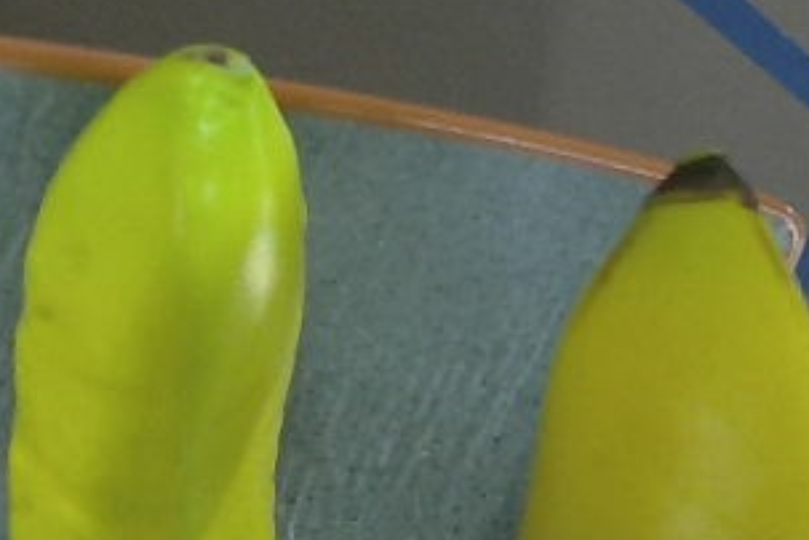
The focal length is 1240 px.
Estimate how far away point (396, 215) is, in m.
0.21
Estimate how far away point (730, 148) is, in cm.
30.3
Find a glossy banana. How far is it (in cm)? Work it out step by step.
Location: (161, 319)
Opposite edges: (14, 428), (280, 409)
Apparent size = sqrt((280 - 14)^2 + (428 - 409)^2) = 267 px
Physical size: about 3.7 cm
Distance = focal length * physical size / apparent size = 1240 * 3.7 / 267 = 17.2 cm
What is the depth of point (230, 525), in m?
0.19
